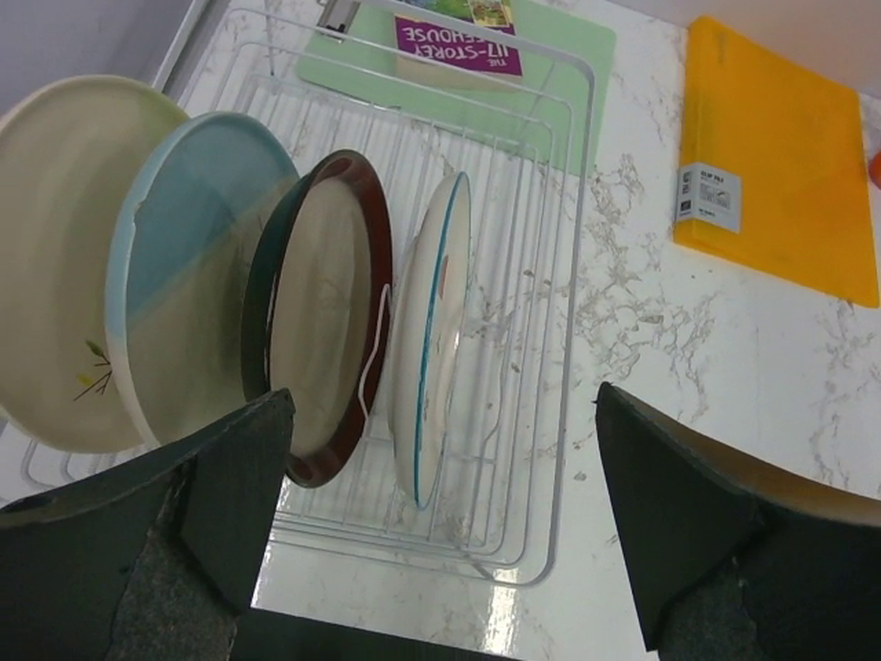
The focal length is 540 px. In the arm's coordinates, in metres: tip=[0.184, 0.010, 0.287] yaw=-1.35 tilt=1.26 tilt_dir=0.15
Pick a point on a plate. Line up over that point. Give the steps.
Plate: pixel (80, 137)
Going straight down, the gripper lands at: (394, 460)
Error right in the picture ≈ -0.162 m
Error up in the picture ≈ 0.148 m
Picture right, in the arm's axes = (cos(yaw), sin(yaw)) = (cos(-1.35), sin(-1.35)) = (0.219, -0.976)
Picture up, in the arm's axes = (-sin(yaw), cos(yaw)) = (0.976, 0.219)
Move = error right * picture right + error up * picture up = -0.162 * (0.219, -0.976) + 0.148 * (0.976, 0.219) = (0.109, 0.191) m
Target = tip + move = (0.184, 0.010) + (0.109, 0.191) = (0.293, 0.201) m
Distance to move = sqrt(0.109^2 + 0.191^2) = 0.220 m
Already lined up (within 0.02 m)? 0.220 >= 0.02, so no
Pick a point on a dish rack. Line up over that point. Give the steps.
Dish rack: pixel (487, 526)
Going straight down, the gripper lands at: (394, 460)
Error right in the picture ≈ 0.090 m
Error up in the picture ≈ -0.026 m
Picture right, in the arm's axes = (cos(yaw), sin(yaw)) = (cos(-1.35), sin(-1.35)) = (0.219, -0.976)
Picture up, in the arm's axes = (-sin(yaw), cos(yaw)) = (0.976, 0.219)
Move = error right * picture right + error up * picture up = 0.090 * (0.219, -0.976) + (-0.026) * (0.976, 0.219) = (-0.006, -0.094) m
Target = tip + move = (0.184, 0.010) + (-0.006, -0.094) = (0.178, -0.084) m
Distance to move = sqrt((-0.006)^2 + (-0.094)^2) = 0.094 m
Already lined up (within 0.02 m)? 0.094 >= 0.02, so no
